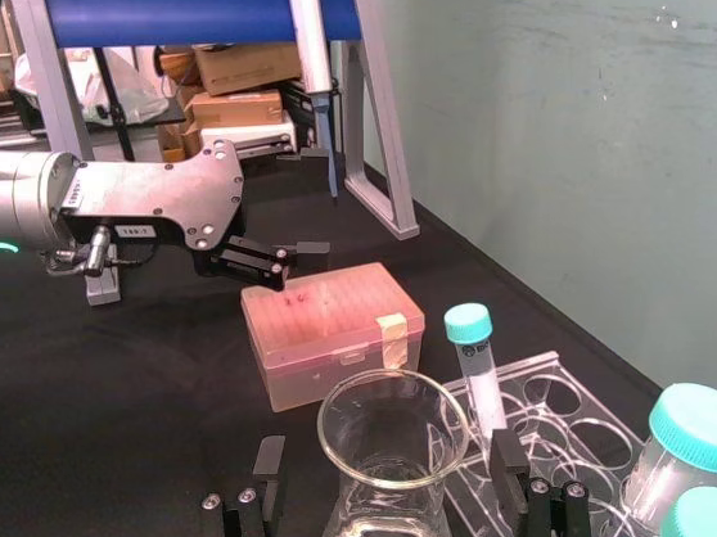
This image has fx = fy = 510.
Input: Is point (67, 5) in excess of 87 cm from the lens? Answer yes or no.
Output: No
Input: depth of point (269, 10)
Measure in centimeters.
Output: 45.2 cm
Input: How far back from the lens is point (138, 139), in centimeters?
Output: 116.5 cm
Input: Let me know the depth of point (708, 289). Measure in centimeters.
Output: 69.3 cm
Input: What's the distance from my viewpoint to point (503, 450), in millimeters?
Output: 146 mm
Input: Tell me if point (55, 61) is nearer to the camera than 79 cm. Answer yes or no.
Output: Yes
